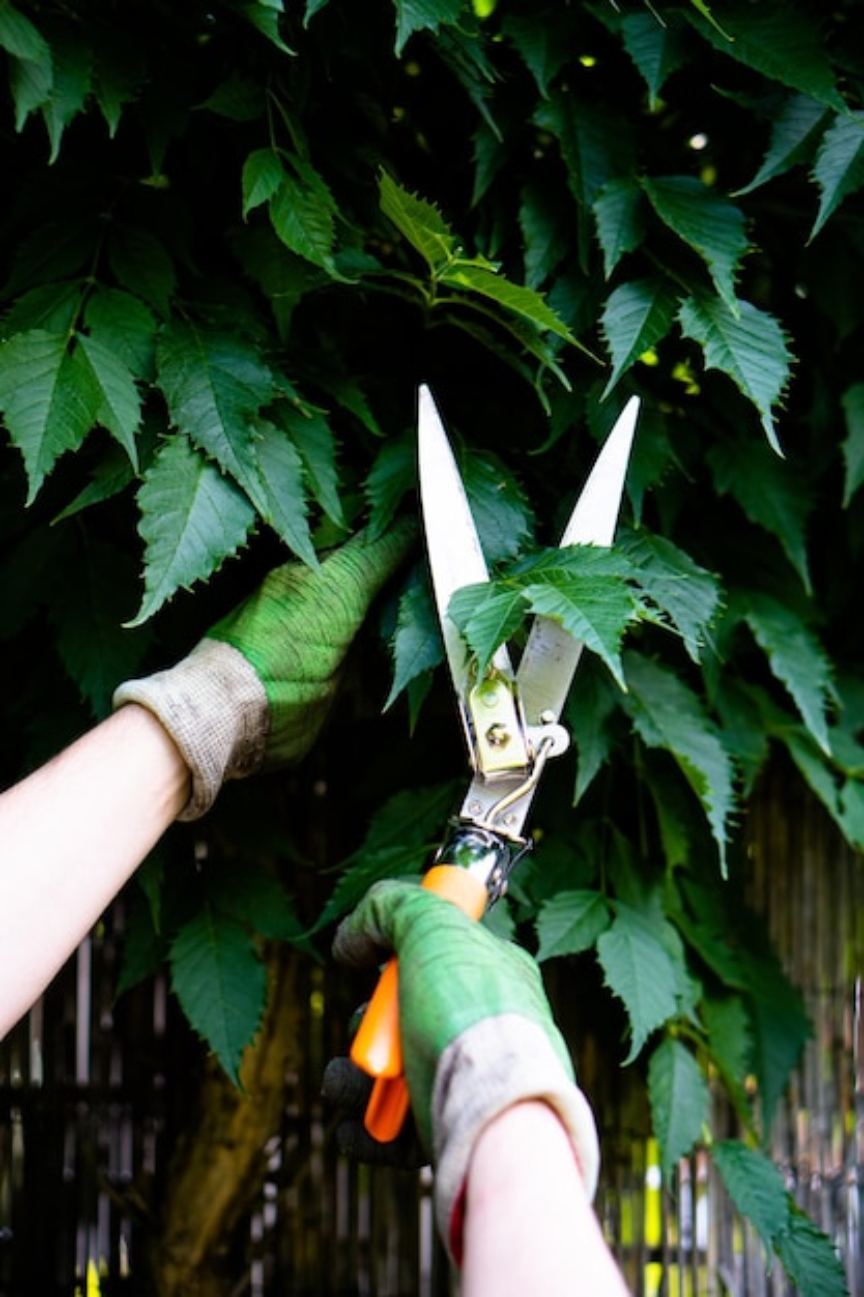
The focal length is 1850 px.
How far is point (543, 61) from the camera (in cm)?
88.1
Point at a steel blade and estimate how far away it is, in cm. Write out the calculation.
Position in the image: (581, 529)
Edge pixels: (531, 724), (635, 396)
Size in the image = sqrt((635 - 531)**2 + (724 - 396)**2) = 344 px
Physical size ~ 15.2 cm
Depth = focal length * physical size / size in the image = 1850 * 15.2 / 344 = 81.7 cm
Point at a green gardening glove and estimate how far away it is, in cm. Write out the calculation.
Position in the image: (467, 1030)
Edge pixels: (396, 881), (591, 1192)
Size in the image = sqrt((591 - 396)**2 + (1192 - 881)**2) = 367 px
Physical size ~ 13.5 cm
Depth = focal length * physical size / size in the image = 1850 * 13.5 / 367 = 68.1 cm
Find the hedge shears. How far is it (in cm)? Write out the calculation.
Position in the image: (487, 717)
Edge pixels: (388, 1140), (630, 400)
Size in the image = sqrt((630 - 388)**2 + (1140 - 400)**2) = 779 px
Physical size ~ 34.0 cm
Depth = focal length * physical size / size in the image = 1850 * 34.0 / 779 = 80.7 cm
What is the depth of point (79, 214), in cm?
87.0
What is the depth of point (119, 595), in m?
0.880
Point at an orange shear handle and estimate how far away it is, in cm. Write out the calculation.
Position in the image: (386, 1014)
Edge pixels: (365, 1126), (454, 865)
Size in the image = sqrt((454 - 365)**2 + (1126 - 865)**2) = 276 px
Physical size ~ 10.9 cm
Depth = focal length * physical size / size in the image = 1850 * 10.9 / 276 = 73.1 cm
